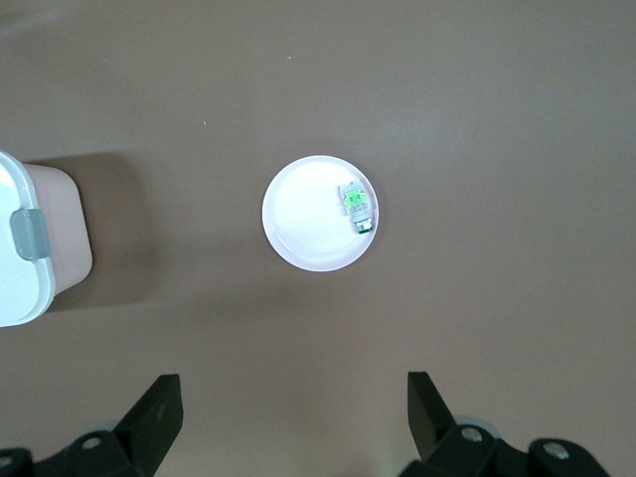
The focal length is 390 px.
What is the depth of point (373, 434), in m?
0.681
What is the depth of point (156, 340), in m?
0.671
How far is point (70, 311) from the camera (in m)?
0.670
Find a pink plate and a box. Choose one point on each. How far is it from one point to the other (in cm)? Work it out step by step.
Pink plate: at (298, 219), depth ≈ 62.3 cm
Box: at (31, 248), depth ≈ 48.7 cm
Offset in the image plane ≈ 33.7 cm
Depth offset = 62.3 − 48.7 = 13.6 cm
Distance = √(offset in the image plane² + depth offset²) = √(33.7² + 13.6²) = 36.3 cm
